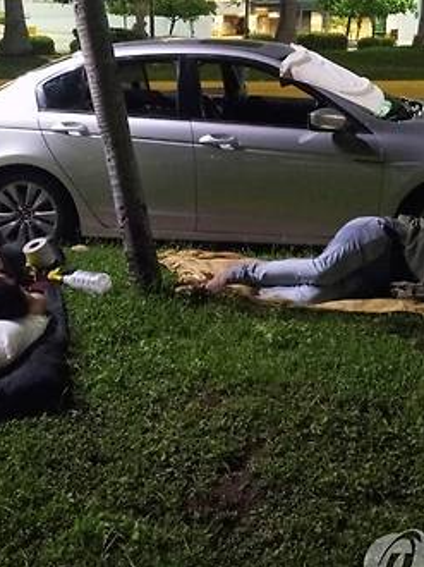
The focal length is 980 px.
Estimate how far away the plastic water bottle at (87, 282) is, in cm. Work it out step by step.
Edges: (61, 279), (112, 285)
Real size ≈ 26.0 cm
Size in pixels = √((112 − 61)² + (285 − 279)²) = 51 px
Depth = focal length × real size / size in pixels = 980 × 26.0 / 51 = 499.6 cm
